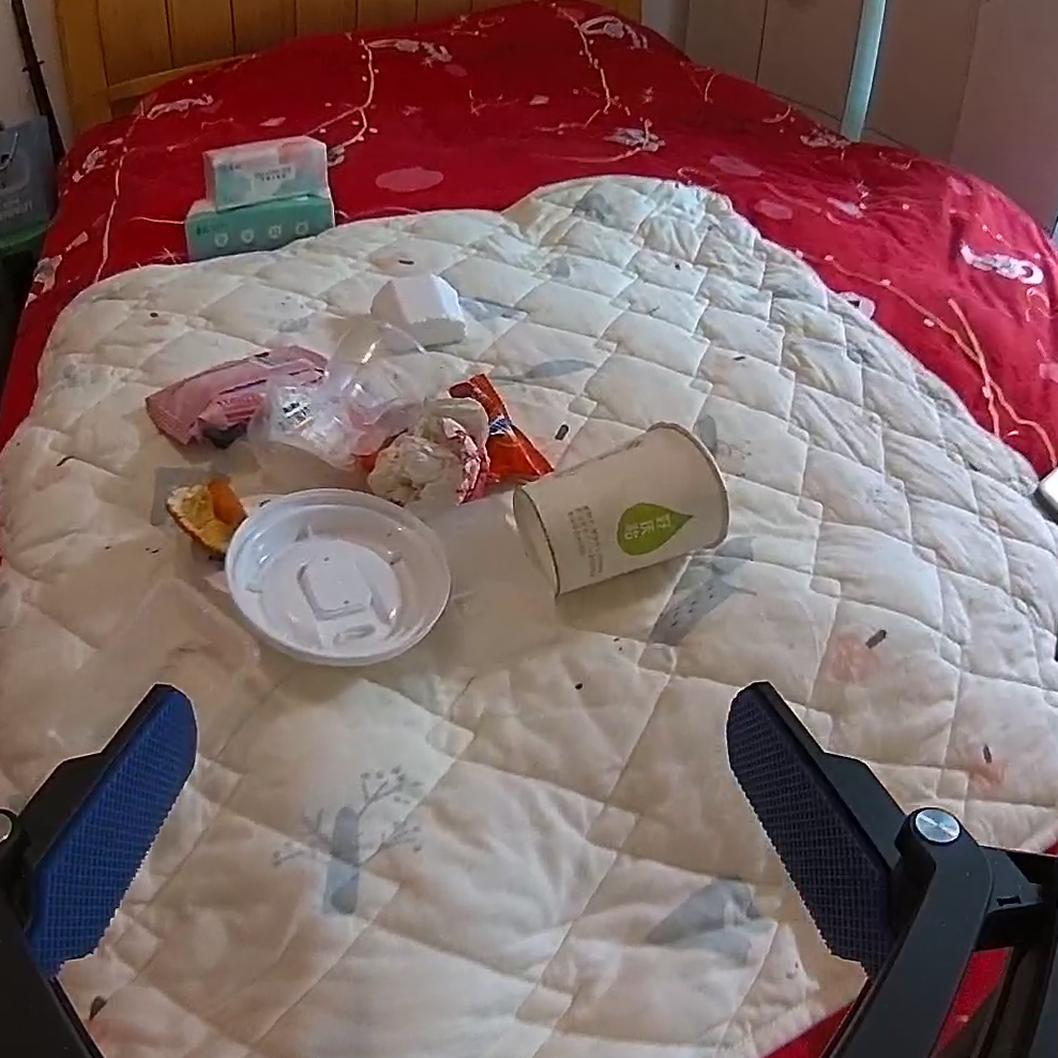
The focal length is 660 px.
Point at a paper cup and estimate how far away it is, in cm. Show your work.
Location: (645, 504)
Edges: (599, 458), (648, 566)
Span in pixels = sqrt((648 - 599)^2 + (566 - 458)^2) = 119 px
Real span: about 5.4 cm
Distance = focal length * real span / span in pixels = 660 * 5.4 / 119 = 29.9 cm
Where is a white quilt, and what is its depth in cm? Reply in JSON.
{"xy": [466, 901], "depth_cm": 19.6}
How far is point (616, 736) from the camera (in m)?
0.249
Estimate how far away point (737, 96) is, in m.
1.194
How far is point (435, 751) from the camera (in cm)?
25.1
